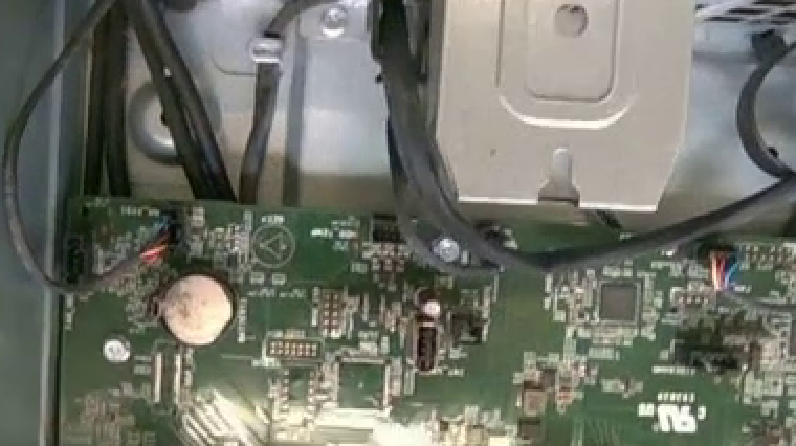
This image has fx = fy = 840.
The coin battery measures 0.8 in across.
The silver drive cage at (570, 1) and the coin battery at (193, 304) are 5.3 in apart.
